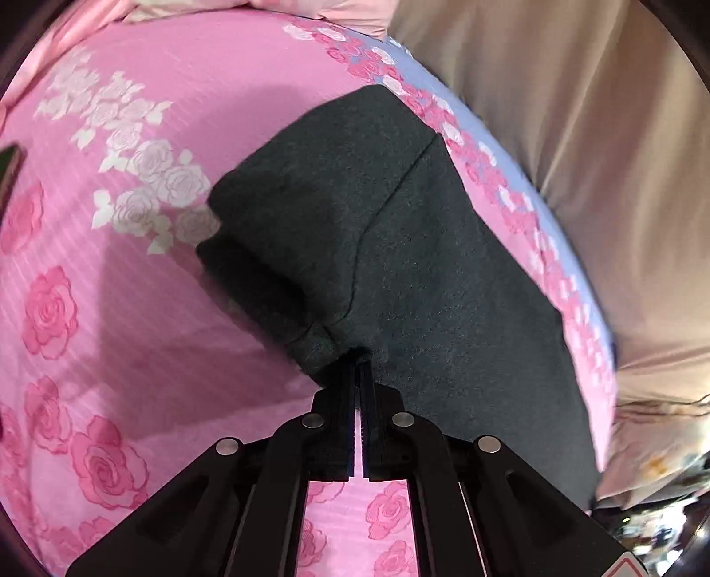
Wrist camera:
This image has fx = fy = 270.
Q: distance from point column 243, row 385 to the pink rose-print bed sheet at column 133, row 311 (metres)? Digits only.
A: 0.051
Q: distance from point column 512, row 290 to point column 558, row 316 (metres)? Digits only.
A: 0.128
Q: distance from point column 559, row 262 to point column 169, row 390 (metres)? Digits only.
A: 0.479
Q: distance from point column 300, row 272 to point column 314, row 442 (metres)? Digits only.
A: 0.060
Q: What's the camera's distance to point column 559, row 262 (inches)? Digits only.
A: 13.6
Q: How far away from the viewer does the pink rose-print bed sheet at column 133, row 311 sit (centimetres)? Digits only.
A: 7.5
